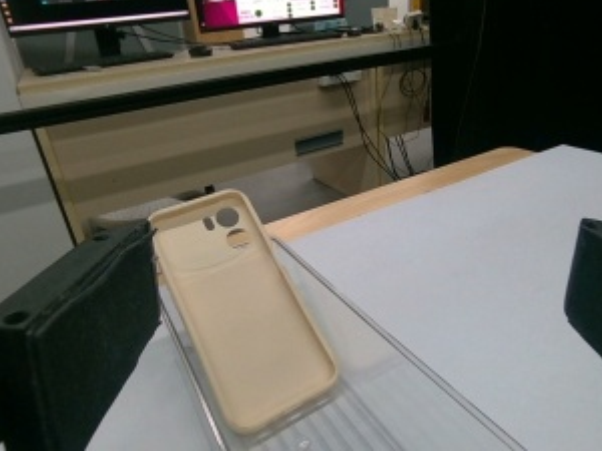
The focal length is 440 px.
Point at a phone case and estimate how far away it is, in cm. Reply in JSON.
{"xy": [261, 345], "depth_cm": 29.4}
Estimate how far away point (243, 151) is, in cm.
158.1
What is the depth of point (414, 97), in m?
1.882
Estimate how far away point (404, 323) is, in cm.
35.1
